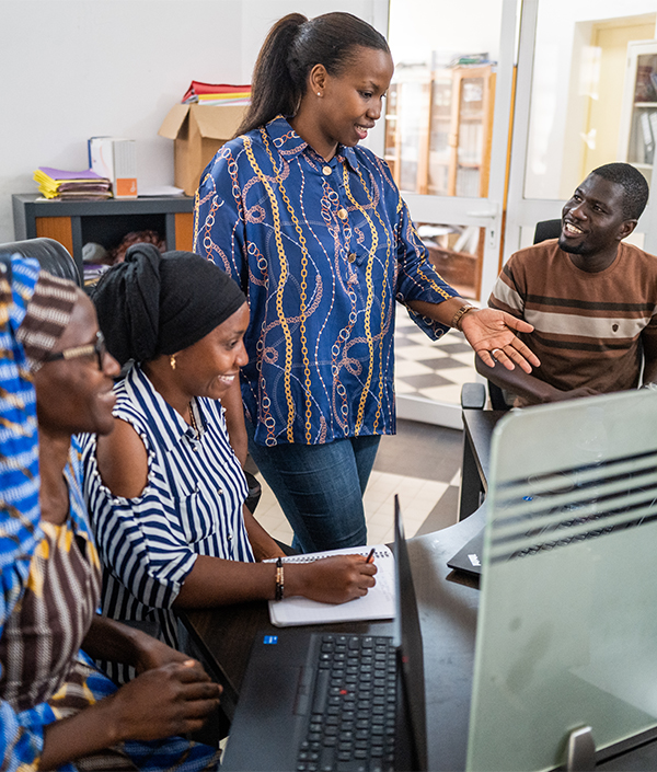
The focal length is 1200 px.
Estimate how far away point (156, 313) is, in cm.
185.0
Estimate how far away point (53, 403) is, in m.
1.588
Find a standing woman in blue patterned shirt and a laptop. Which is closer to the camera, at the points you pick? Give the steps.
Standing woman in blue patterned shirt: pixel (325, 271), depth ≈ 224.0 cm
Laptop: pixel (470, 555), depth ≈ 198.0 cm
Compare the depths: 198.0 < 224.0
Answer: laptop
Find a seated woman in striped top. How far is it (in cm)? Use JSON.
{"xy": [182, 454], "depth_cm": 189.7}
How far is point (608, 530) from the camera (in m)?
1.412
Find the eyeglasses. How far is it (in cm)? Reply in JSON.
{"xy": [83, 352], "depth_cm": 158.8}
